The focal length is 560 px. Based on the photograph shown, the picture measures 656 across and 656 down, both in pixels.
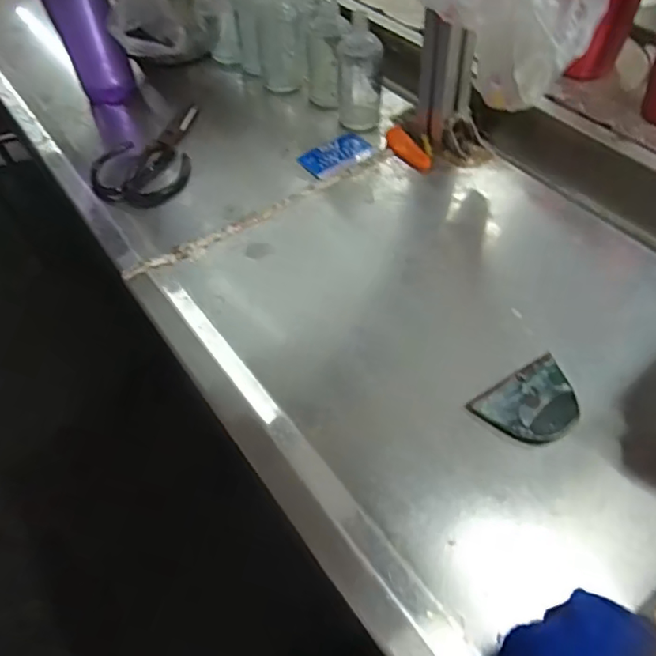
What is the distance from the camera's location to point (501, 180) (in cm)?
61.8

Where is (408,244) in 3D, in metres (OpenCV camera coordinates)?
(0.082, -0.085, 0.571)

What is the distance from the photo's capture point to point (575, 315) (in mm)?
485

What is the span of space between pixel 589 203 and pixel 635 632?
0.476 meters

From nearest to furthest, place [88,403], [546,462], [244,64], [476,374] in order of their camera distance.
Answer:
[546,462] < [476,374] < [244,64] < [88,403]

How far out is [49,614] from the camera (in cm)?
94.0

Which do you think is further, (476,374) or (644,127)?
(644,127)

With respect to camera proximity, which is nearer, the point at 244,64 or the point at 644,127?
the point at 644,127

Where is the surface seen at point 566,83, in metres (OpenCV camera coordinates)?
(0.286, -0.293, 0.668)

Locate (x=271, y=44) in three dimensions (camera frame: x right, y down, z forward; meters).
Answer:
(-0.072, -0.361, 0.711)

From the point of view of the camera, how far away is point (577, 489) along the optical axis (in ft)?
1.277

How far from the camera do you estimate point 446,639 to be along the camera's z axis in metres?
0.332

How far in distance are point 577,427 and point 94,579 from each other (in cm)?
91.2

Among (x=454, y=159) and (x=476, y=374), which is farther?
(x=454, y=159)

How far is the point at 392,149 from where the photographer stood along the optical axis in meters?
0.648

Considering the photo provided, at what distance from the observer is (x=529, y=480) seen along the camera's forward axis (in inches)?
15.51

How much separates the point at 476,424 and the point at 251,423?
171 mm

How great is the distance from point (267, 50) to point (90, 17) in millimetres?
219

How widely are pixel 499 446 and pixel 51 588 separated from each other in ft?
2.936

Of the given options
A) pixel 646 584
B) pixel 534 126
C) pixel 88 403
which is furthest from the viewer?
pixel 88 403

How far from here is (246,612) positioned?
1.712 ft

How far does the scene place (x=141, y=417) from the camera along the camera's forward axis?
1.099m

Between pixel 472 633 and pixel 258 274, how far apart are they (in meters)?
0.348
